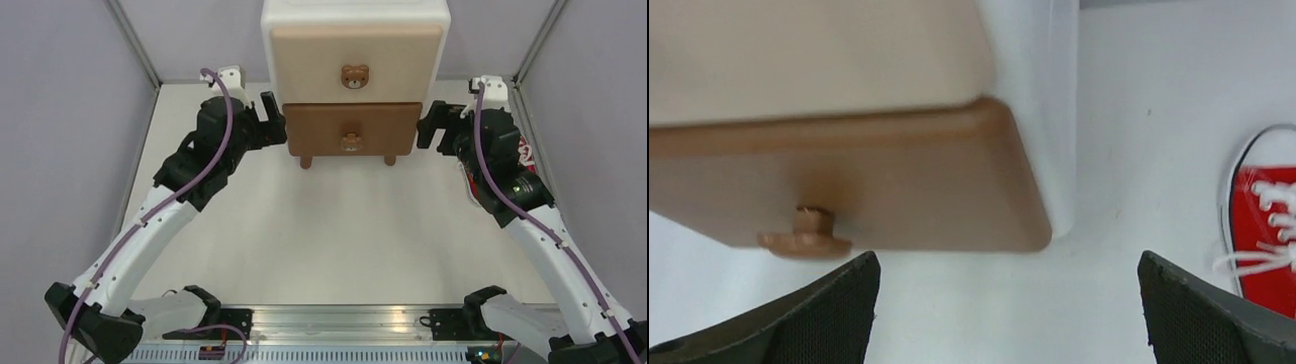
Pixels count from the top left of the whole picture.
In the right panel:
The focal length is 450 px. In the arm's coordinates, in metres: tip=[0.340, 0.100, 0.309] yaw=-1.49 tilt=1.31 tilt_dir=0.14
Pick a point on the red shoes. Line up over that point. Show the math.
Red shoes: pixel (1286, 224)
Going straight down, the gripper lands at: (1080, 356)
Gap right in the image ~ 0.182 m
Gap up in the image ~ 0.093 m
Image right, in the arm's axes = (cos(yaw), sin(yaw)) = (cos(-1.49), sin(-1.49)) = (0.081, -0.997)
Image up, in the arm's axes = (-sin(yaw), cos(yaw)) = (0.997, 0.081)
Move = gap right * image right + gap up * image up = 0.182 * (0.081, -0.997) + 0.093 * (0.997, 0.081) = (0.107, -0.174) m
Target = tip + move = (0.340, 0.100) + (0.107, -0.174) = (0.447, -0.074) m
Distance to move = sqrt(0.107**2 + (-0.174)**2) = 0.204 m
Lined up to begin with (within 0.02 m)? 0.204 >= 0.02, so no
